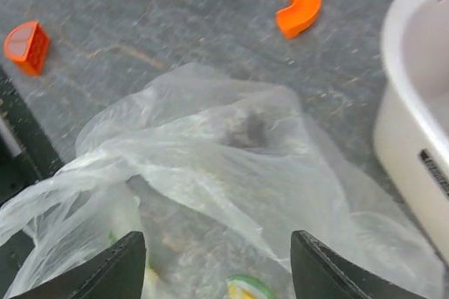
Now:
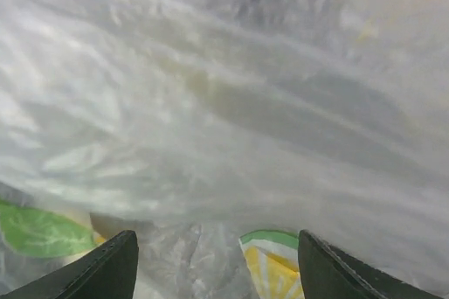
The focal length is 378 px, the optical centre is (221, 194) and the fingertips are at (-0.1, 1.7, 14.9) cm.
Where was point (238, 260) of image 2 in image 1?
[224, 291]
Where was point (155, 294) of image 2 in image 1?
out of view
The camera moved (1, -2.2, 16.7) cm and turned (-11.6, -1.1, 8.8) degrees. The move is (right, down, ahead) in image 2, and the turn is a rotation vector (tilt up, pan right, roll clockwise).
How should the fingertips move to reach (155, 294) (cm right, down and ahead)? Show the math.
Same point in image 1: out of view, so can't triangulate
Depth: about 21.3 cm
Right of the camera = (x - centre x) * depth / focal length = (155 - 221) * 21.3 / 378 = -3.7 cm
Down from the camera = (y - centre y) * depth / focal length = (294 - 194) * 21.3 / 378 = 5.6 cm
From the fingertips = (right, down, depth) - fingertips = (-3.7, 5.6, 21.3) - (-0.1, 1.7, 14.9) = (-3.6, 3.9, 6.4) cm
Is that point where the fingertips would close? no
